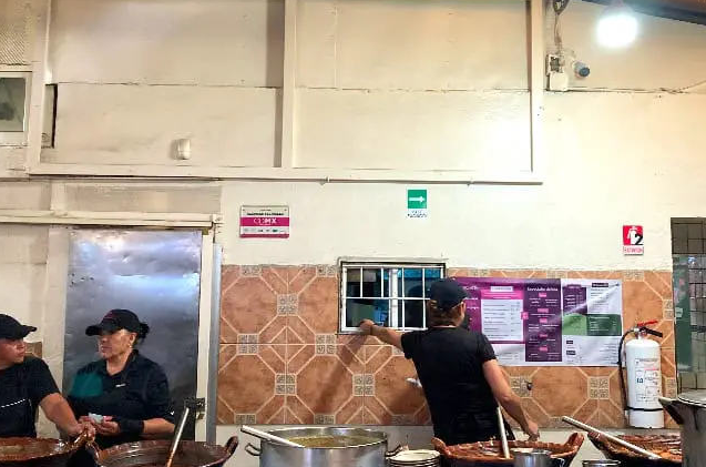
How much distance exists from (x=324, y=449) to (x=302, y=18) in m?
2.71

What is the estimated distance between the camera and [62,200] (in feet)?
12.3

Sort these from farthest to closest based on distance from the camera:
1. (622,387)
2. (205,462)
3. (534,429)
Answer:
(622,387) > (534,429) > (205,462)

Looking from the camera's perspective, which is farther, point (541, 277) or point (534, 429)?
point (541, 277)

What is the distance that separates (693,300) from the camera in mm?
4915

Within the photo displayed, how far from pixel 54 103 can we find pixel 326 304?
2034mm

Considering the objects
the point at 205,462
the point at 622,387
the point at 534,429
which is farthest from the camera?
the point at 622,387

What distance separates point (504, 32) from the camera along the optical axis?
153 inches

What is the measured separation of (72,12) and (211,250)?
1712 millimetres

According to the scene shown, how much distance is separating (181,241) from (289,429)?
159 cm

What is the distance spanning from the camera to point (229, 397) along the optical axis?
3.62m

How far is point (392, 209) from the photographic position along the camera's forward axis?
3735mm

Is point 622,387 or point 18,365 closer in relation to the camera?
point 18,365

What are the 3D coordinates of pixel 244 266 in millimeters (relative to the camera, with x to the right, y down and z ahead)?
(-632, 194, 3701)

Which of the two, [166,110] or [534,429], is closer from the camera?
[534,429]

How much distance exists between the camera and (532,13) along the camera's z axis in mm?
3830

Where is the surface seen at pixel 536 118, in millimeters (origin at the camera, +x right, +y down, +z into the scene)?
(1092, -684, 3755)

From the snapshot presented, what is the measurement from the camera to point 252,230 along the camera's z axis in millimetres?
3713

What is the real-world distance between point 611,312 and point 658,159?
3.18ft

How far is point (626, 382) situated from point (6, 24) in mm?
4260

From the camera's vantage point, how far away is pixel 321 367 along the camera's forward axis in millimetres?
3632

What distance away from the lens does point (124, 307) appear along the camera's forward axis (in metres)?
3.67

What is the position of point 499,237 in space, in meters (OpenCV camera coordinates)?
(0.86, 0.03, 3.72)
